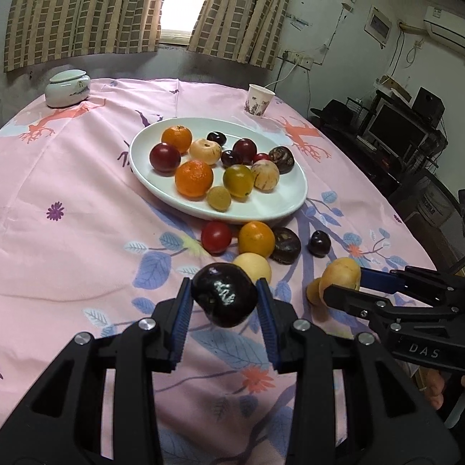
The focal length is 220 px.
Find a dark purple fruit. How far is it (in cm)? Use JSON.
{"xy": [224, 299], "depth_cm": 10.2}
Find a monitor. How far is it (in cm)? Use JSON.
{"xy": [396, 132], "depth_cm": 104.2}
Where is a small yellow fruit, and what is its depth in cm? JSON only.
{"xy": [312, 290], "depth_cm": 19.9}
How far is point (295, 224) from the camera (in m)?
0.279
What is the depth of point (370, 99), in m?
1.185
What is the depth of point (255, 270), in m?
0.179
